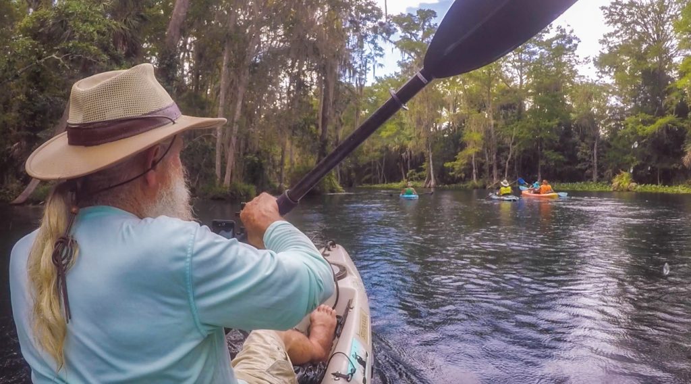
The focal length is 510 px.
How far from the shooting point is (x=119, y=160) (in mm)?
1117

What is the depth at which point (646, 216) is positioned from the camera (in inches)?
570

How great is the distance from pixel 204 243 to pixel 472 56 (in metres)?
1.14

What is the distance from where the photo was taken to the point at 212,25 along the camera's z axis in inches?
811

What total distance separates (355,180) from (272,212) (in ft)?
154

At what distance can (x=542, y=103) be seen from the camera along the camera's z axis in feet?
118

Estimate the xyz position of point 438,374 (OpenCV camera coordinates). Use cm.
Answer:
(77, 150, 417)

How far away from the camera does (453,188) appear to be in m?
38.4

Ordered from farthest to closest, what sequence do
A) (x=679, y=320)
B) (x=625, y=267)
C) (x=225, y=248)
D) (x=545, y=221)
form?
1. (x=545, y=221)
2. (x=625, y=267)
3. (x=679, y=320)
4. (x=225, y=248)

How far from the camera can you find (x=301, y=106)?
80.6 feet

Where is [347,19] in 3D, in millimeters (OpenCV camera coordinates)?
(109, -7958, 23422)

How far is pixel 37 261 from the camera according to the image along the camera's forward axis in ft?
3.72

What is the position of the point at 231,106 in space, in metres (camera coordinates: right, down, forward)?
(-5.41, -4.06, 24.06)

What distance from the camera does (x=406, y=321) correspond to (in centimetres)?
546

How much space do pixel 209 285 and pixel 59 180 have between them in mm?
455

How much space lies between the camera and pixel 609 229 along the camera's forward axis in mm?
11789

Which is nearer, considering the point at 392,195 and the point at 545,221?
the point at 545,221

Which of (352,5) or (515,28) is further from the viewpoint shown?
(352,5)

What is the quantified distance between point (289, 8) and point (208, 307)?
20898 millimetres

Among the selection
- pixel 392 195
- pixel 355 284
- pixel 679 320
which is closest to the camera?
pixel 355 284

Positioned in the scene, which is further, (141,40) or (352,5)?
(352,5)

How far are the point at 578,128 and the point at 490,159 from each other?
259 inches

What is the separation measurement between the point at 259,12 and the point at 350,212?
9.53 metres
